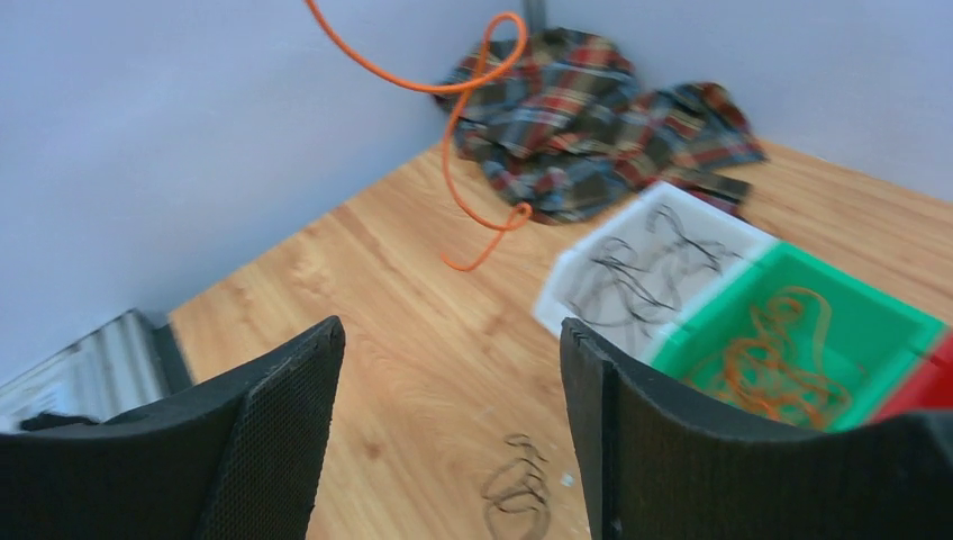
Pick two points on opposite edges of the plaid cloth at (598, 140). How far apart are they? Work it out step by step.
True size: about 38.3 cm
Endpoints: (475, 90), (742, 199)
Size in the image = sqrt((742 - 475)^2 + (199 - 90)^2) = 288 px
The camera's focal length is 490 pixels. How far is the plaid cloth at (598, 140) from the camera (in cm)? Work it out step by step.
Distance = focal length * true size / size in the image = 490 * 38.3 / 288 = 65.2 cm
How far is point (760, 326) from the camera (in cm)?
41.8
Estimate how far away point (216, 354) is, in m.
0.553
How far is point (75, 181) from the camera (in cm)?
52.6
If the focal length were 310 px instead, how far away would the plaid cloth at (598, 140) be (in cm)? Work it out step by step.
Distance = focal length * true size / size in the image = 310 * 38.3 / 288 = 41.2 cm
